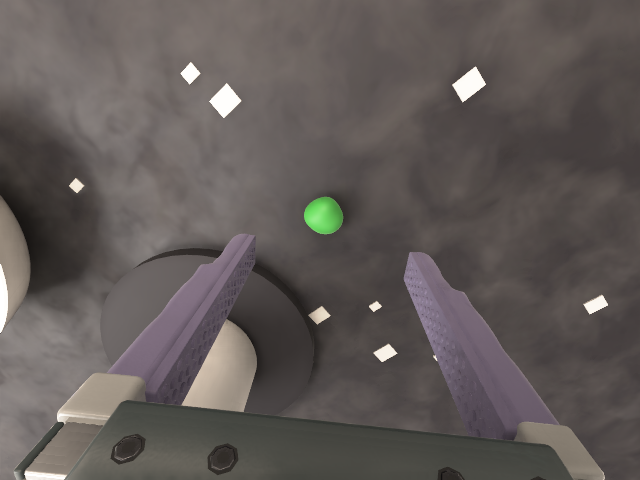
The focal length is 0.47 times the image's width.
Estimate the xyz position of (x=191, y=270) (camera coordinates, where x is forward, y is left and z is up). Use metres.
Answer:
(0.243, 0.100, -0.024)

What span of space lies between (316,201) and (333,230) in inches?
0.92

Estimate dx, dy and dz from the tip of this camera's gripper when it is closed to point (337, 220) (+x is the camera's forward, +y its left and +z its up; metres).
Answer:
(0.049, -0.006, 0.023)

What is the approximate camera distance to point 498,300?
25.8cm

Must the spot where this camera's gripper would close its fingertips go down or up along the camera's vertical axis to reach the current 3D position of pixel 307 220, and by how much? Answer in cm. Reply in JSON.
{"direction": "up", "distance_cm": 2.3}

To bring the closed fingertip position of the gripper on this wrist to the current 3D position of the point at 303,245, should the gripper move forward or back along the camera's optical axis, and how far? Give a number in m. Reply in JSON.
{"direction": "forward", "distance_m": 0.080}

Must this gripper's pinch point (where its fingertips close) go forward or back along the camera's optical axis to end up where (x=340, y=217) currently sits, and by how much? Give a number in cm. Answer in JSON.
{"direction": "forward", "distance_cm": 5.1}

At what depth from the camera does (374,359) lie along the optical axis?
0.943 feet

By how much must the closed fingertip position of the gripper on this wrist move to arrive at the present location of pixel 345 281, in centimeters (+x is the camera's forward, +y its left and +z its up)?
(9.0, -1.5, -2.5)

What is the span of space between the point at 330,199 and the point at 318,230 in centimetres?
2.3

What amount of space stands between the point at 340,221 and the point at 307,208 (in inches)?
0.98

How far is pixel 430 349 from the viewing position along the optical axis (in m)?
0.280

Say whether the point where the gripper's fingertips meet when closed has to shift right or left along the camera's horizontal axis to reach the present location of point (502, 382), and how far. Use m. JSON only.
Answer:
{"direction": "right", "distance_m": 0.043}

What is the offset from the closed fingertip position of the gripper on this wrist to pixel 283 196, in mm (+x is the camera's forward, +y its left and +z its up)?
(66, 33, 42)

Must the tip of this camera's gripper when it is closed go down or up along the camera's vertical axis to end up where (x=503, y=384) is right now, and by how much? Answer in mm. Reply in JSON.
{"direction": "down", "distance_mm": 29}

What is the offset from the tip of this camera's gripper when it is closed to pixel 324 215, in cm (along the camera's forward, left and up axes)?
(4.5, 0.3, 2.6)

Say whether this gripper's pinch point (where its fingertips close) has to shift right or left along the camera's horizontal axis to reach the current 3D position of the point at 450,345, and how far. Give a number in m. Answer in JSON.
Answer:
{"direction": "right", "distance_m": 0.037}

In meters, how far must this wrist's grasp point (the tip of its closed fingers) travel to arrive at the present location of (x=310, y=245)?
0.081

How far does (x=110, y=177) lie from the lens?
234 millimetres

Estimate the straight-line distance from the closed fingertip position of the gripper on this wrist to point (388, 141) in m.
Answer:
0.100
